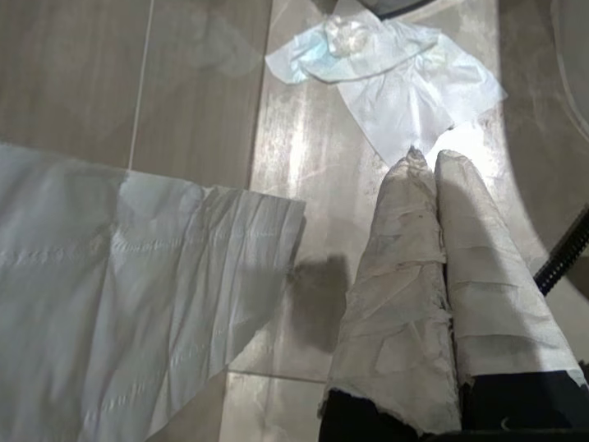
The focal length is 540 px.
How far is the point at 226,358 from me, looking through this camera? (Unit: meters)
Its depth is about 0.324 m.
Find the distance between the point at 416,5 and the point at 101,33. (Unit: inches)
Looks like 15.8 in.
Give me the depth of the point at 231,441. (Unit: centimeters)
The point at 231,441 sits about 66.6 cm away.
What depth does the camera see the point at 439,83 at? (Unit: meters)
It's roughly 0.621 m from the lens.
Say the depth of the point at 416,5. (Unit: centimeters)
The camera is 61.2 cm from the point at 416,5.
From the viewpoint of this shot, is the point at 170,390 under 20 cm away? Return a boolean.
False
